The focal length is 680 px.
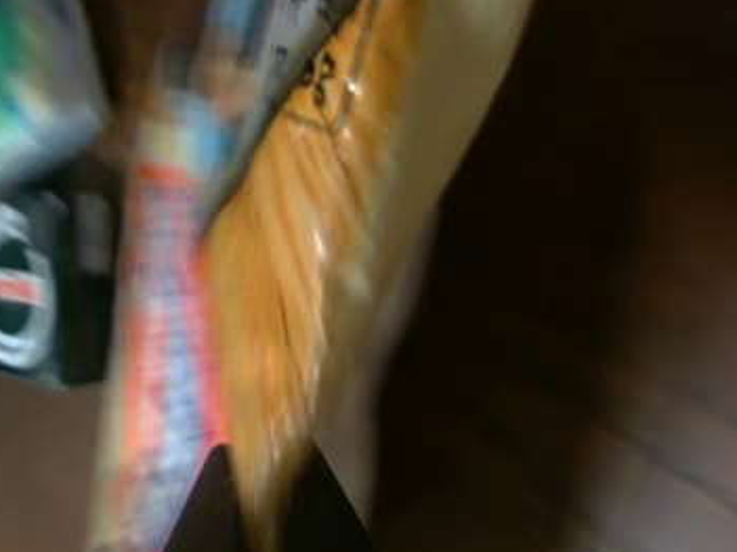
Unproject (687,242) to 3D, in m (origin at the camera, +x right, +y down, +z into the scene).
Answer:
(0.056, -0.006, 0.133)

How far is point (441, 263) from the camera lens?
158 mm

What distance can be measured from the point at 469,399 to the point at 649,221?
53 mm

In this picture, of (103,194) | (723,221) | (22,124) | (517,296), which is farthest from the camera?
(103,194)

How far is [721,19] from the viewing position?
12.6cm

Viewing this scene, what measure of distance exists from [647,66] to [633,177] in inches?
0.80

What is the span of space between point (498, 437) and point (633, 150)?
0.214 feet

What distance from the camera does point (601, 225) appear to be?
0.140 metres

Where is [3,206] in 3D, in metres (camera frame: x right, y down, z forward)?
(-0.123, -0.023, 0.213)

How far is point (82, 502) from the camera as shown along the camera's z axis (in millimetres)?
243

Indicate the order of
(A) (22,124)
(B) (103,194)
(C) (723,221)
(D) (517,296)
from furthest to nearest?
(B) (103,194)
(A) (22,124)
(D) (517,296)
(C) (723,221)

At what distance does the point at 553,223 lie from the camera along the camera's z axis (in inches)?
5.70

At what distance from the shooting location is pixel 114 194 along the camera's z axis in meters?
0.216

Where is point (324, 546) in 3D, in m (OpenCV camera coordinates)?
(-0.004, 0.026, 0.066)

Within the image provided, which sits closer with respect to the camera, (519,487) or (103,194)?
(519,487)

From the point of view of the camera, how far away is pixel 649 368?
0.455ft

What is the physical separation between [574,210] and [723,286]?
0.092ft

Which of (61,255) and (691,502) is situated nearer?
(691,502)

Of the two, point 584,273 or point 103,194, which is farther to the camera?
point 103,194

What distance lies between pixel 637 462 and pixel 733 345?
0.094ft

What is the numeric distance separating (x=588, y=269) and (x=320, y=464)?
0.079 meters

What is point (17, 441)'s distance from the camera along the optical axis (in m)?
0.265

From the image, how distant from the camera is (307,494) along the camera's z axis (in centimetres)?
7.6
